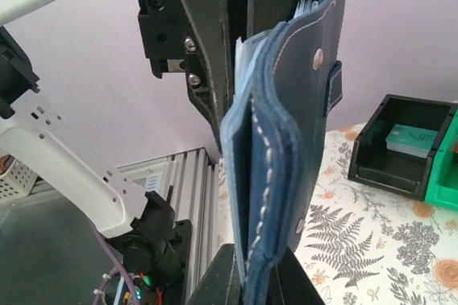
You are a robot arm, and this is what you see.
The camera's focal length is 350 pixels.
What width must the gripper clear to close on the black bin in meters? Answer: Around 0.118 m
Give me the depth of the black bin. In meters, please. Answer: Around 0.538 m
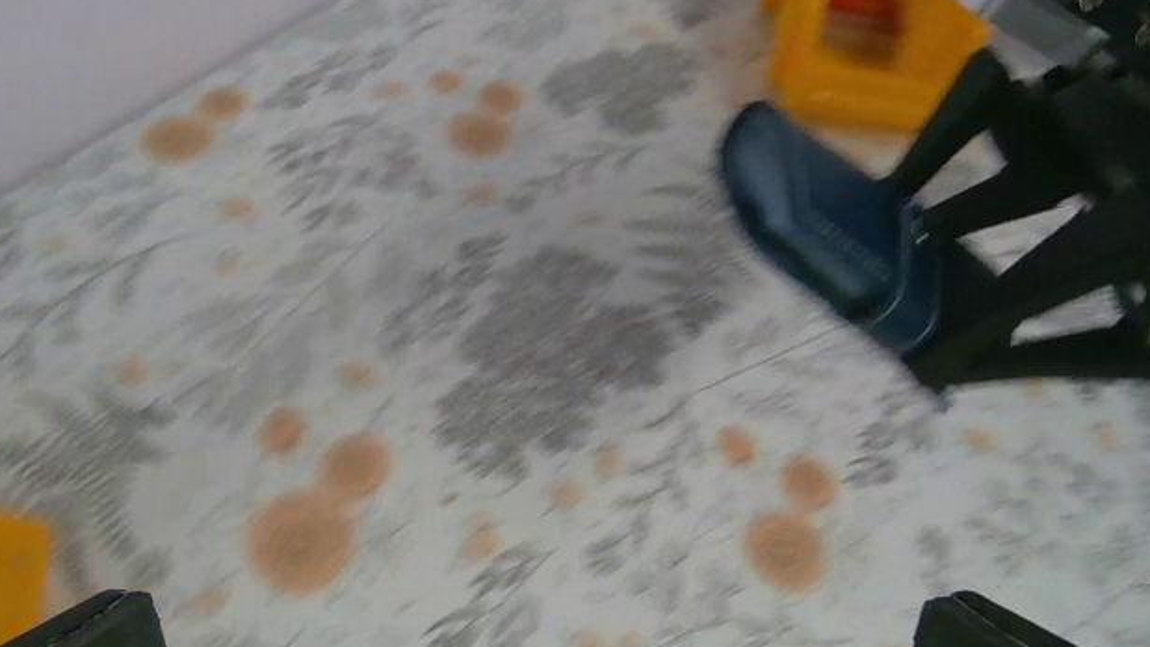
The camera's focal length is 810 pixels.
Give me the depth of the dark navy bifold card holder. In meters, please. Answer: Around 0.237 m
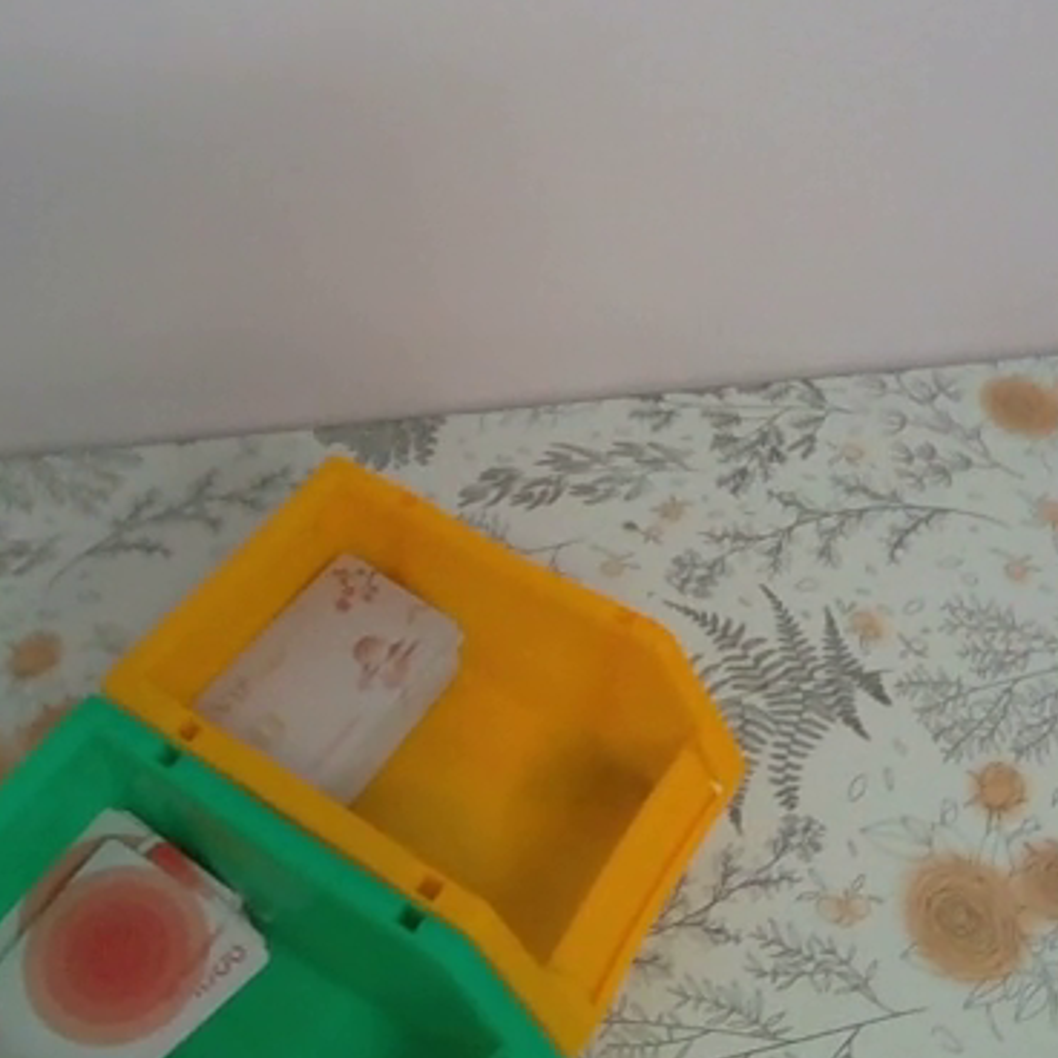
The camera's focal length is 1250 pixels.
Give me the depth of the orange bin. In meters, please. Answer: Around 0.453 m
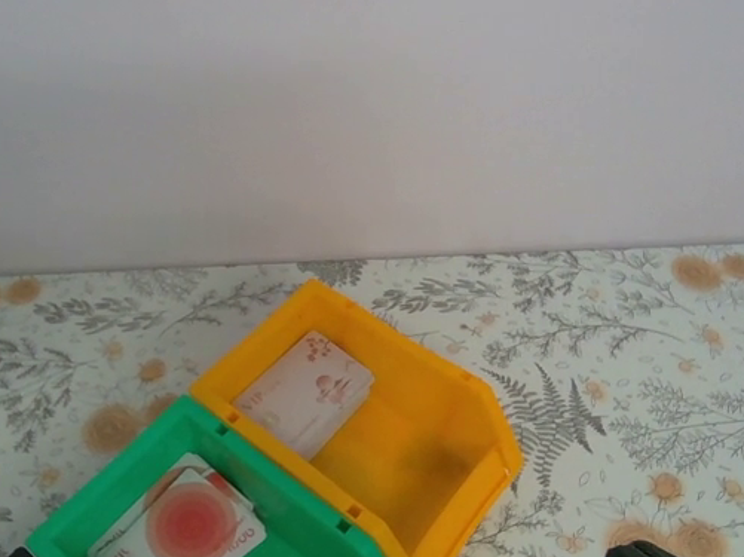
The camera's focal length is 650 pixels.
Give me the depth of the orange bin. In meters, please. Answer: Around 0.444 m
